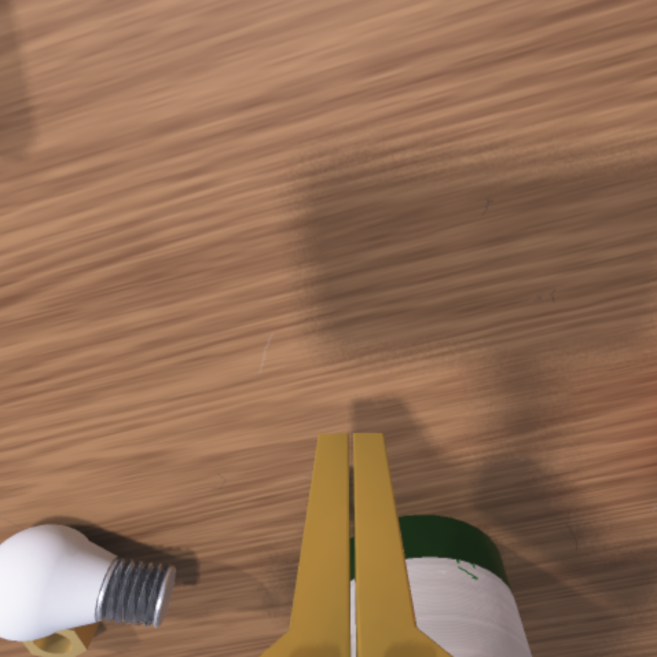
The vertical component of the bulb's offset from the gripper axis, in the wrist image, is 5.0 centimetres down.
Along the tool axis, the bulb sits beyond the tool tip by 0.8 centimetres.
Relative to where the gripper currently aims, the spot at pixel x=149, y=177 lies 4.1 centimetres to the left and 5.2 centimetres up.
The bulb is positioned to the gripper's left.
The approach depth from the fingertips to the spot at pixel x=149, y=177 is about 3.1 centimetres.
